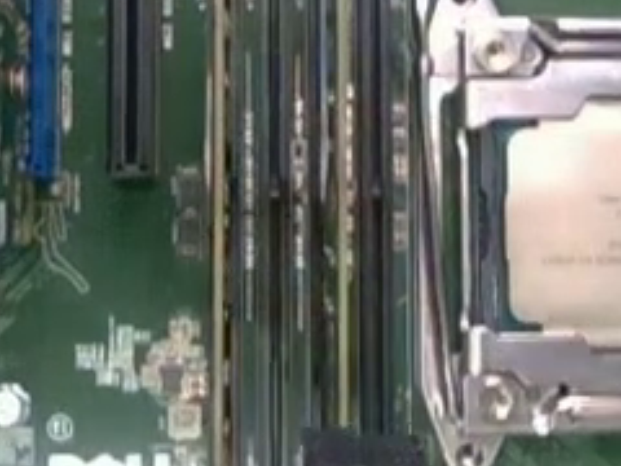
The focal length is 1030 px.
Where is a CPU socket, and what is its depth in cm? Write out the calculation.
Position in the image: (606, 286)
Edge pixels: (604, 18), (612, 430)
Apparent size = sqrt((612 - 604)**2 + (430 - 18)**2) = 412 px
Physical size ~ 8.3 cm
Depth = focal length * physical size / apparent size = 1030 * 8.3 / 412 = 20.8 cm
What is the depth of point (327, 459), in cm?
14.7
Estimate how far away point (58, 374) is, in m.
0.206
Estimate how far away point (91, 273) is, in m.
0.208
